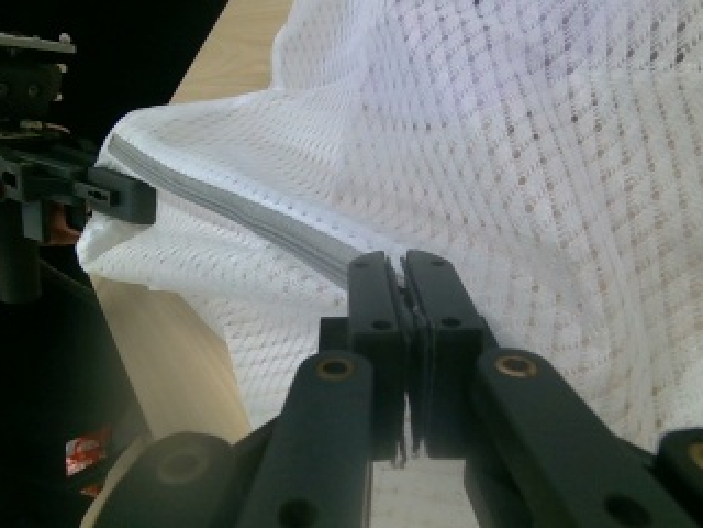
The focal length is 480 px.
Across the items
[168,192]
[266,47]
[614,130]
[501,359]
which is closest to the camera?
[501,359]

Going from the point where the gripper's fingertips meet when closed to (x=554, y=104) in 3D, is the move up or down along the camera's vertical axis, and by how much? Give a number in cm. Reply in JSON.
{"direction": "up", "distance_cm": 5.5}

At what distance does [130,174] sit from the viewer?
0.806ft

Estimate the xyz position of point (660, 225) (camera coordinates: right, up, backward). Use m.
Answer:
(0.084, 0.010, -0.128)

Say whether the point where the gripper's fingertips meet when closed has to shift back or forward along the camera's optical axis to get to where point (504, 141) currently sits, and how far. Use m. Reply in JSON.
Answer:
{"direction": "forward", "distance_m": 0.040}

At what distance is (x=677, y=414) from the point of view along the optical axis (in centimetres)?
10.8

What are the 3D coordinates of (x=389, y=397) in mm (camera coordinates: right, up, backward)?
(6, -22, -78)

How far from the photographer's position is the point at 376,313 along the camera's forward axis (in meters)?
0.083

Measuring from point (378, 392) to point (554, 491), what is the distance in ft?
0.114

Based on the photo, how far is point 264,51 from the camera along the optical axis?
15.05 inches

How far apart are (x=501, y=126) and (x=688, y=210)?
0.058 m

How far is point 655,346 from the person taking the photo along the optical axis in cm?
12.7

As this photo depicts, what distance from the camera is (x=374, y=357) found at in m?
0.077

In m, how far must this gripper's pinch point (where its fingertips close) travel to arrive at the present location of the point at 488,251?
0.060

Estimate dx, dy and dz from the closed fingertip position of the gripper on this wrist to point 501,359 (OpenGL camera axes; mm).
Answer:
(13, -8, 42)

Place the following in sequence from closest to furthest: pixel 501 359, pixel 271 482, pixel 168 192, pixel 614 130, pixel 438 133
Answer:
1. pixel 271 482
2. pixel 501 359
3. pixel 614 130
4. pixel 438 133
5. pixel 168 192

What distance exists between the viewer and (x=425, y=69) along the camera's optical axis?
6.71 inches

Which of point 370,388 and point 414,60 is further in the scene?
point 414,60

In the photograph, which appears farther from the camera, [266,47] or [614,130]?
[266,47]

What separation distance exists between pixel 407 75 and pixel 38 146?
218 millimetres

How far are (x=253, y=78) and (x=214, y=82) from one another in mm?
81

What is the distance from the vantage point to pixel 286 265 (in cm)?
17.9

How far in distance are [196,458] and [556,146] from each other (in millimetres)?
133

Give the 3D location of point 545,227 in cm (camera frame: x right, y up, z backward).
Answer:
(6.0, 1.1, -14.5)

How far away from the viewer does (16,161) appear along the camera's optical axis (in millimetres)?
246

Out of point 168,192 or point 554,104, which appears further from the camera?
point 168,192

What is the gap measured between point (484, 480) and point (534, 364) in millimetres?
19
